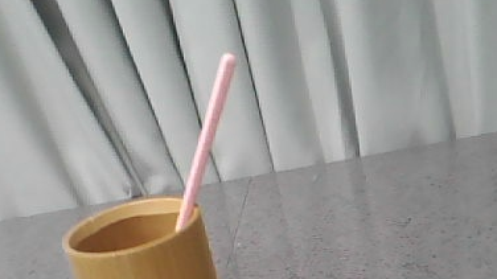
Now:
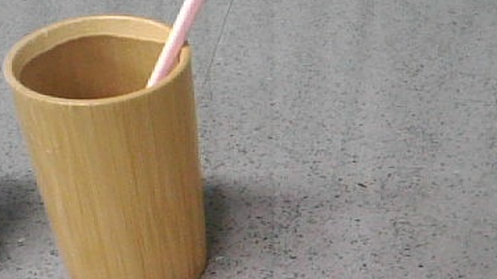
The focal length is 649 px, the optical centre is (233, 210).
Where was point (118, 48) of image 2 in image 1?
[147, 224]
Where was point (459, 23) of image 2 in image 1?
[436, 183]
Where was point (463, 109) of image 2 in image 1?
[450, 243]
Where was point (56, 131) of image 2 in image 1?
out of view
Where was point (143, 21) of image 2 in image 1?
[163, 201]
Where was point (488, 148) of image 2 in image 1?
[476, 268]
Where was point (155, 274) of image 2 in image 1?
out of view
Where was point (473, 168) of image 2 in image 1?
out of view
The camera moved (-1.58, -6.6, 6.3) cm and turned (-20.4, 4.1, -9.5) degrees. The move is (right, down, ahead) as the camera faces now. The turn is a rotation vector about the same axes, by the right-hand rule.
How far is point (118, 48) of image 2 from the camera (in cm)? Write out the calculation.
Same point in image 1: (147, 224)
Lens distortion: small
Without the rotation = (147, 224) rotated by (20.4, -4.1, 9.5) degrees = (111, -36)
Shift in y = -36 - 48 = -84 px
Pixels from centre = -36 - 210 = -246 px
Depth = (focal length * move down - pixels from centre * move ahead) / shift = (649 * (-6.6) - (-246) * 6.3) / (-84) = (-4283.4 - (-1549.8)) / (-84) = -2733.6 / (-84) = 32.5 cm
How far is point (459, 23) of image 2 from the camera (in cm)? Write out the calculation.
Same point in image 1: (436, 183)
Lens distortion: small
Without the rotation = (436, 183) rotated by (20.4, -4.1, 9.5) degrees = (420, -25)
Shift in y = -25 - 23 = -48 px
Pixels from centre = -25 - 210 = -235 px
Depth = (focal length * move down - pixels from centre * move ahead) / shift = (649 * (-6.6) - (-235) * 6.3) / (-48) = (-4283.4 - (-1480.5)) / (-48) = -2802.9 / (-48) = 58.4 cm
